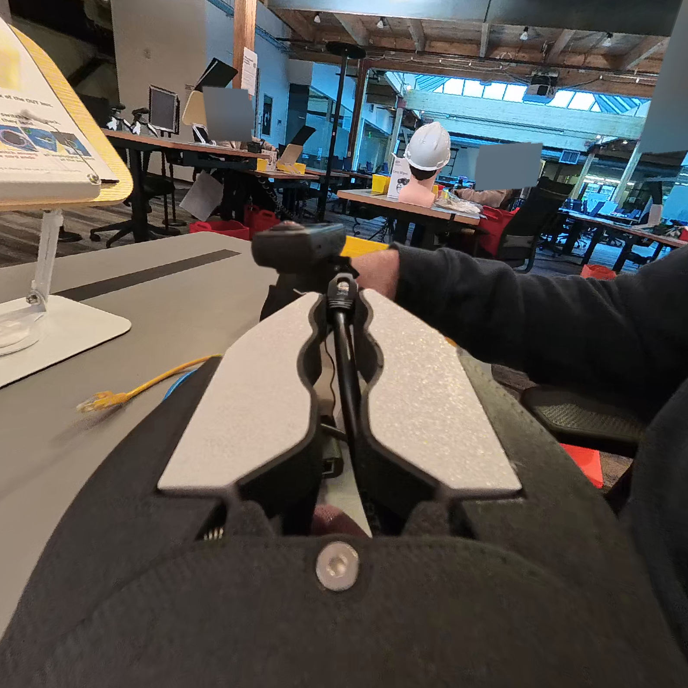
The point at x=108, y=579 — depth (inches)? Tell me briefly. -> 2.1 inches.
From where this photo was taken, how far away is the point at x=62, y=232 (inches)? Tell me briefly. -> 108.2 inches or so.
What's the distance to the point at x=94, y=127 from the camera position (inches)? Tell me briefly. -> Approximately 16.3 inches.
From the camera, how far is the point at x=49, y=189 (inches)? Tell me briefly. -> 13.0 inches from the camera.
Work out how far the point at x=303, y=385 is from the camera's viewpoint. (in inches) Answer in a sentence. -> Its depth is about 3.4 inches.
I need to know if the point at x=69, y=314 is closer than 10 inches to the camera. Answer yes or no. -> No
